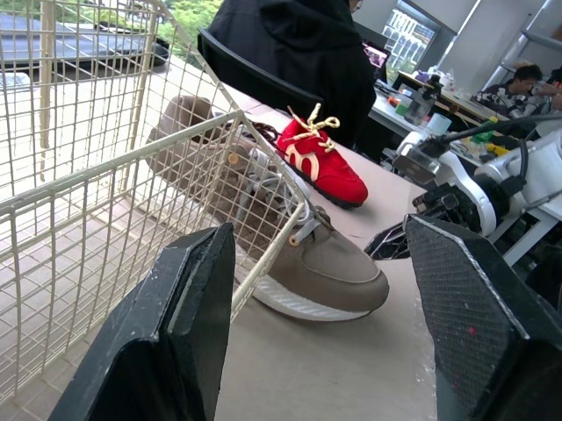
camera distance difference the surface at x=349, y=77 vs the surface at x=428, y=235 (centimeters): 75.8
depth at the surface at x=232, y=52 (centimeters): 79.4
the surface at x=472, y=350 depth from viewpoint (centimeters): 6.8
the surface at x=311, y=206 range from camera (centimeters): 28.0
deeper of the surface at x=253, y=324 and the surface at x=410, y=234: surface at x=253, y=324
3D distance between the surface at x=428, y=235 and the surface at x=472, y=350 (centimeters): 3.0
